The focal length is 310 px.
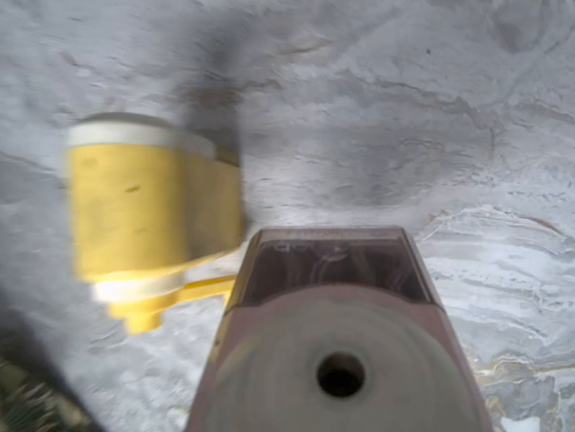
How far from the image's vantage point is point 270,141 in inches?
8.04

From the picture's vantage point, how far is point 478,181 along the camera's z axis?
169mm

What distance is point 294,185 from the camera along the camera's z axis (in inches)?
7.88

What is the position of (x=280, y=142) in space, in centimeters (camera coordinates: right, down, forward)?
(-0.3, -4.3, 20.2)

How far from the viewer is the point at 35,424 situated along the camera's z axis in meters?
0.23

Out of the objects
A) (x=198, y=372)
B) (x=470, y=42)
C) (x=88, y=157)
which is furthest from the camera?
(x=198, y=372)

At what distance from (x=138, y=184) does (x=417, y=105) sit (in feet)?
0.50

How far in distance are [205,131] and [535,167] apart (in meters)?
0.20

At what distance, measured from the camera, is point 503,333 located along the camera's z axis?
165mm

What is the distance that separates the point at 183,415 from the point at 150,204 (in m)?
0.15

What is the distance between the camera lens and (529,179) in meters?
0.16

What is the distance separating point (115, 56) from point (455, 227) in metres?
0.25

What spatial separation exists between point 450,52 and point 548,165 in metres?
0.09

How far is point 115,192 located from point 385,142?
0.14 metres

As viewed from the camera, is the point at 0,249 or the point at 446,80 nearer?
the point at 446,80

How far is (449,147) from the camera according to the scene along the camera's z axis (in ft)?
0.57

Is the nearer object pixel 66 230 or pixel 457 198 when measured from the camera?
pixel 457 198

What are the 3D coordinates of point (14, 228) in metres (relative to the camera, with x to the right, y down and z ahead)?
(-0.189, 0.009, 0.258)

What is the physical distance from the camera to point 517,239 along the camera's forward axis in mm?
163

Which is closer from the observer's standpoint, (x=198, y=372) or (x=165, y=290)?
(x=165, y=290)

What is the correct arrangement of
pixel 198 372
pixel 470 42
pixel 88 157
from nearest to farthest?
pixel 88 157 → pixel 470 42 → pixel 198 372

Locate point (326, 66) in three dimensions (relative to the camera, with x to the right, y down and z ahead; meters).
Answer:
(0.025, -0.087, 0.195)

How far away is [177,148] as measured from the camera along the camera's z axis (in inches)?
5.70
